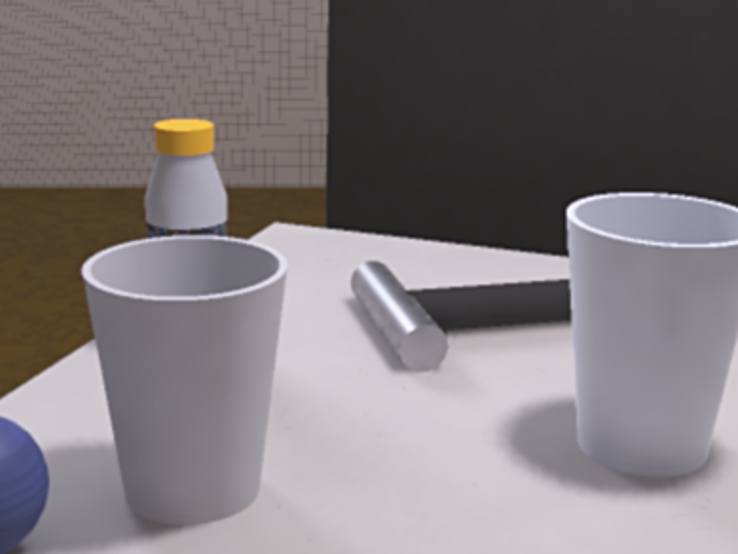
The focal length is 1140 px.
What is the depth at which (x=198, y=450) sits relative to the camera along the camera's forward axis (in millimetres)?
447

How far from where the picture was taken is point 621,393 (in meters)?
0.494

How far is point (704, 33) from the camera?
0.858m

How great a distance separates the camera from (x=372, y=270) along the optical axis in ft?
2.249

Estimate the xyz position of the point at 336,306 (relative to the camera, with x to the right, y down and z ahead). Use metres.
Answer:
(-0.020, 0.018, 0.700)

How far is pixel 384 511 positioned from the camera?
47.4 centimetres

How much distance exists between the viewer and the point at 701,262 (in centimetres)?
46.1

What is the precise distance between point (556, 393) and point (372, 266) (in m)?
0.155

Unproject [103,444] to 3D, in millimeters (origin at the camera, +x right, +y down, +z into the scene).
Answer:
(-121, 76, 525)

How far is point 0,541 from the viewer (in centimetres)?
41.7

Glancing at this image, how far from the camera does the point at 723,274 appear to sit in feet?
1.531

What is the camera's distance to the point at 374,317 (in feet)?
2.131

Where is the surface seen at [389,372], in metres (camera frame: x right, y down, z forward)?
(0.011, 0.051, 0.607)
